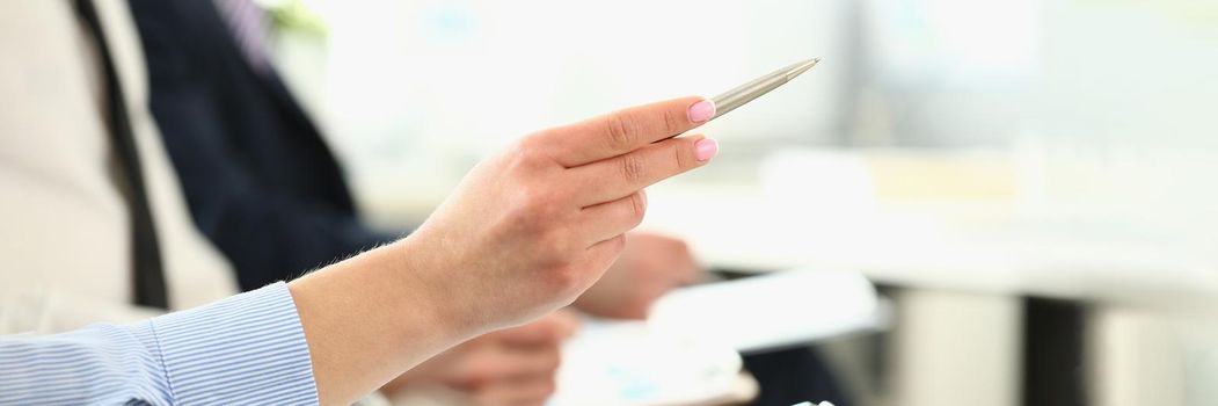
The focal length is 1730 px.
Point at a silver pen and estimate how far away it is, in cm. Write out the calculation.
Pixel: (757, 88)
Edges: (655, 142), (819, 58)
Span in the image = sqrt((819 - 655)^2 + (142 - 58)^2) = 184 px
Actual span: about 9.5 cm
Distance from the camera = focal length * actual span / span in the image = 1730 * 9.5 / 184 = 89.3 cm
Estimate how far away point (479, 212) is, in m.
0.89
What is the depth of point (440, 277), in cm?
88.8
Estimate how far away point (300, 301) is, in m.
0.89
